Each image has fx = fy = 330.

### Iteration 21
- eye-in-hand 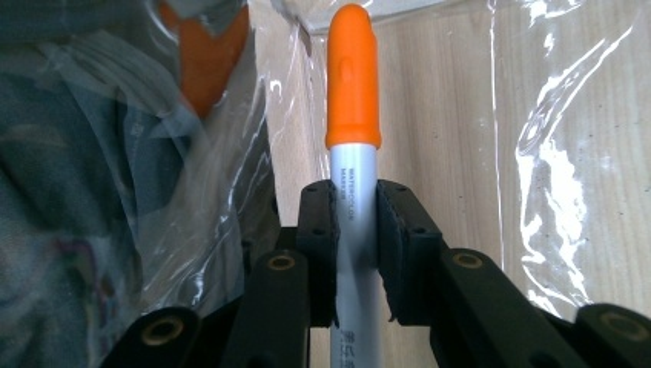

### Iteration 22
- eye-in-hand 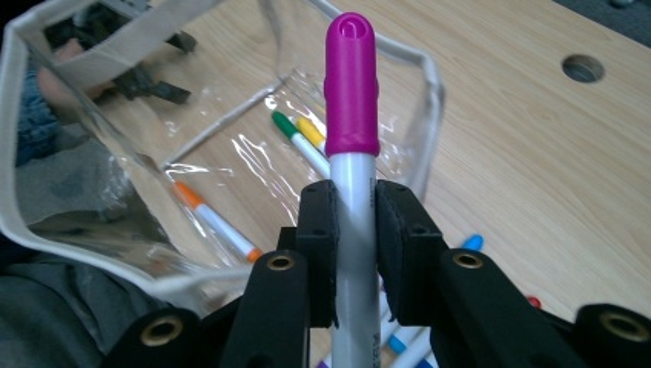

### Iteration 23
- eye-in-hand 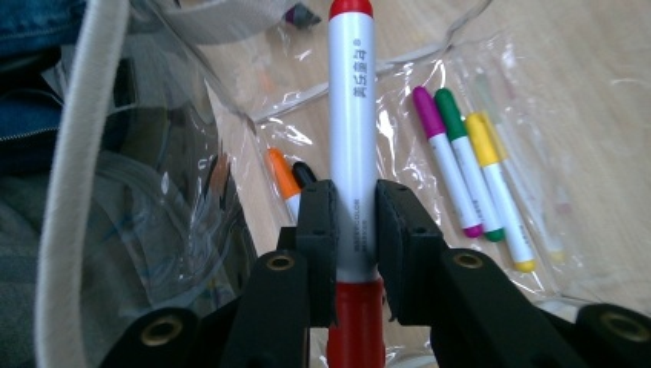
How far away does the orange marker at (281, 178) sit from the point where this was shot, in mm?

280 mm.

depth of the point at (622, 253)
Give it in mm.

270 mm.

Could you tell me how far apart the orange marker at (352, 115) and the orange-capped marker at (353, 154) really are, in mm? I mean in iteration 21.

14 mm.

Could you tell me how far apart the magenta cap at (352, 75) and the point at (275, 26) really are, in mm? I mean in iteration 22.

284 mm.

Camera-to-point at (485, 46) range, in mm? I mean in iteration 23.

302 mm.

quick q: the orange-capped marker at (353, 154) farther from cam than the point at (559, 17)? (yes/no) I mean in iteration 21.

No.

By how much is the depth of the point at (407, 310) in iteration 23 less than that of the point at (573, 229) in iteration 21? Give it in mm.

97 mm.

